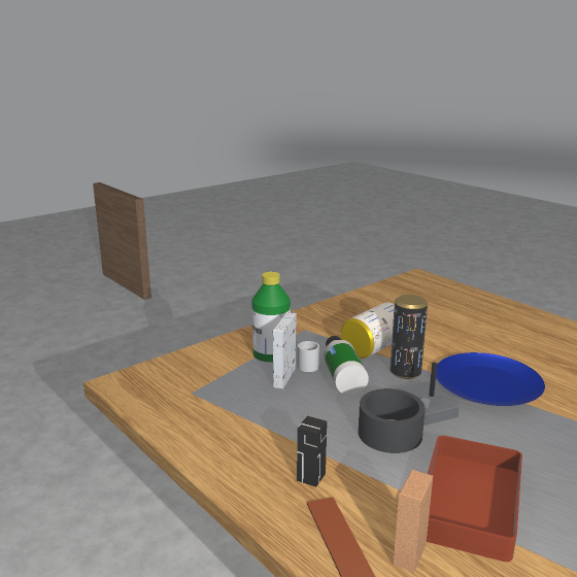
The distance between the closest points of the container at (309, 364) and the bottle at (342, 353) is 0.8 cm.
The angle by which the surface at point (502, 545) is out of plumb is 0 deg.
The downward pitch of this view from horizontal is 22 deg.
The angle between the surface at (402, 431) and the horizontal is 90 deg.
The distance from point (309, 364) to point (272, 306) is 11.6 cm.
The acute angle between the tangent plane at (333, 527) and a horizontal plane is 0 deg.
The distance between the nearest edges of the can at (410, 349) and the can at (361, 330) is 3.0 cm.
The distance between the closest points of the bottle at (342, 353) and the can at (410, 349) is 5.5 cm.
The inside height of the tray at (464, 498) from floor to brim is 3.1 cm.
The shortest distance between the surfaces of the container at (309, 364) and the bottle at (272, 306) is 3.0 cm.
